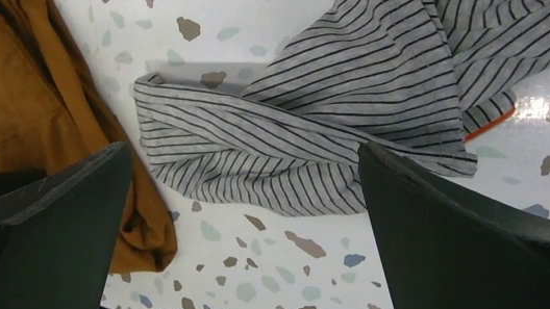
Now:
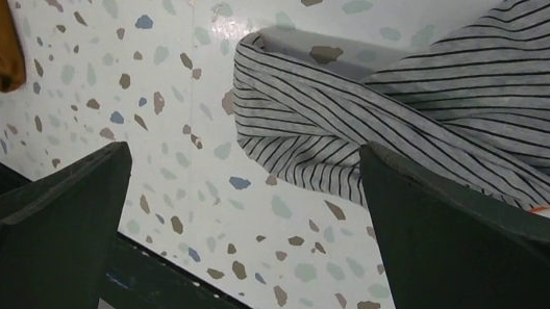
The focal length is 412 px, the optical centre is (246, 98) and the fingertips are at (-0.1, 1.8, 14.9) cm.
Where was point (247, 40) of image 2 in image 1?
[143, 78]
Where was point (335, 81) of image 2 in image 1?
[212, 97]
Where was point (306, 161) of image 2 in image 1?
[213, 178]
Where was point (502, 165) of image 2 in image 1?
[348, 138]
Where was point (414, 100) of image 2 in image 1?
[281, 101]
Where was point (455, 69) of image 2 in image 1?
[303, 67]
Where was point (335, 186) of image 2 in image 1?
[236, 193]
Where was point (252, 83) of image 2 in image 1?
[151, 115]
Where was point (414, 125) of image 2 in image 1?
[276, 119]
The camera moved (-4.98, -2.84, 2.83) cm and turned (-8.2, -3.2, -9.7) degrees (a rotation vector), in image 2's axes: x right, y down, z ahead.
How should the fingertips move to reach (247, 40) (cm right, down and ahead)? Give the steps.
In image 1: (143, 78)
Lens distortion: small
With the camera's turn undone = (143, 78) rotated by (8.2, 3.2, 9.7) degrees = (175, 4)
Parallax in x = 175 - 247 = -72 px
Pixels from centre = 175 - 246 = -71 px
Depth = (focal length * move right - pixels from centre * move ahead) / parallax = (412 * (-4.98) - (-71) * 2.83) / (-72) = (-2051.76 - (-200.93)) / (-72) = -1850.83 / (-72) = 25.7 cm
Right of the camera = (x - centre x) * depth / focal length = (247 - 246) * 25.7 / 412 = 0.1 cm
Down from the camera = (y - centre y) * depth / focal length = (40 - 98) * 25.7 / 412 = -3.6 cm
Offset = (right, down, depth) - fingertips = (0.1, -3.6, 25.7) - (-0.1, 1.8, 14.9) = (0.2, -5.4, 10.8) cm
Between the fingers? no
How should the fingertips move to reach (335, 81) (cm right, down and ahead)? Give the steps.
In image 1: (212, 97)
Lens distortion: small
With the camera's turn undone = (212, 97) rotated by (8.2, 3.2, 9.7) degrees = (240, 34)
Parallax in x = 240 - 335 = -95 px
Pixels from centre = 240 - 246 = -6 px
Depth = (focal length * move right - pixels from centre * move ahead) / parallax = (412 * (-4.98) - (-6) * 2.83) / (-95) = (-2051.76 - (-16.98)) / (-95) = -2034.78 / (-95) = 21.4 cm
Right of the camera = (x - centre x) * depth / focal length = (335 - 246) * 21.4 / 412 = 4.6 cm
Down from the camera = (y - centre y) * depth / focal length = (81 - 98) * 21.4 / 412 = -0.9 cm
Offset = (right, down, depth) - fingertips = (4.6, -0.9, 21.4) - (-0.1, 1.8, 14.9) = (4.7, -2.7, 6.5) cm
Between the fingers? no
